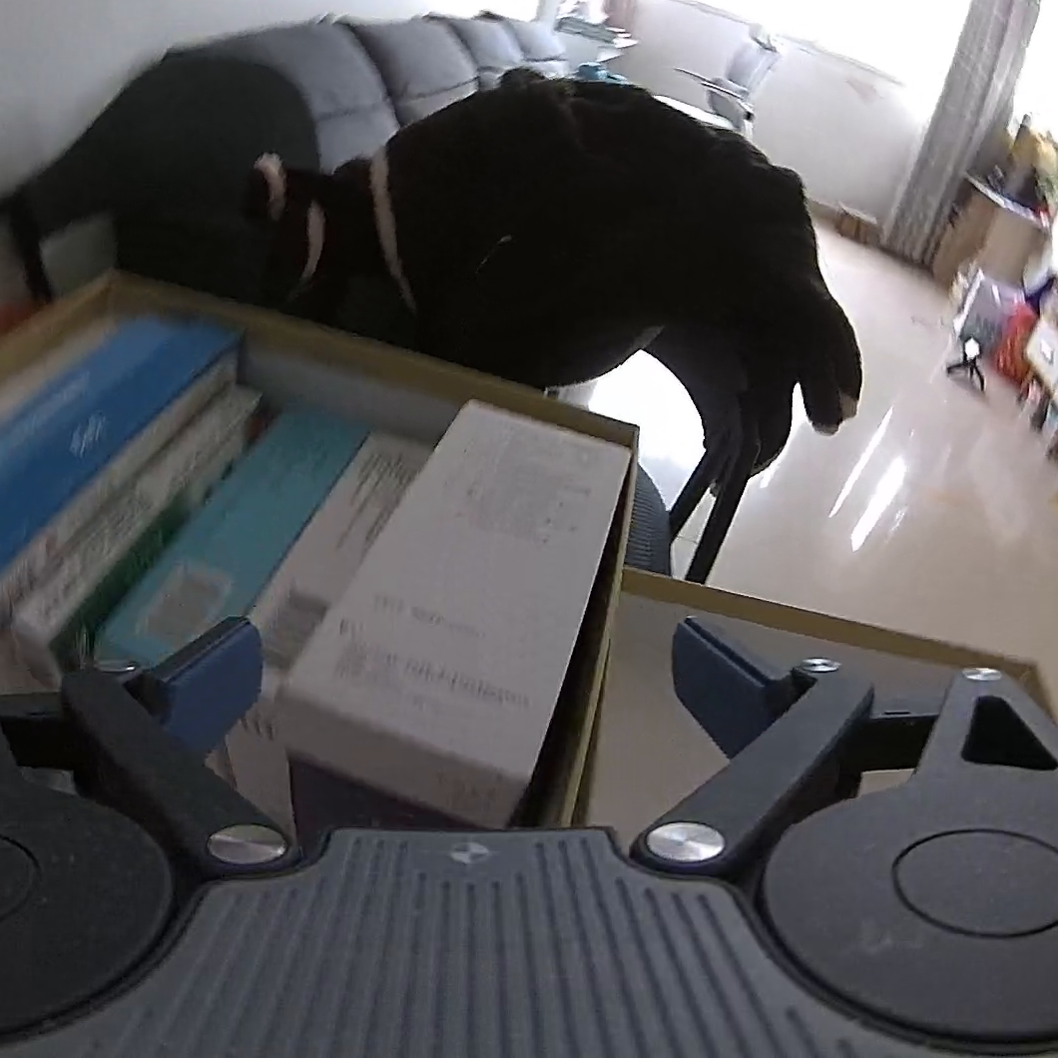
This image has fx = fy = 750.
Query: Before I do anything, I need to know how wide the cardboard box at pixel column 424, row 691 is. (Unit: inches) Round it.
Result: About 2 in.
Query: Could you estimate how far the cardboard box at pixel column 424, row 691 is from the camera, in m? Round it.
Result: About 0.16 m.
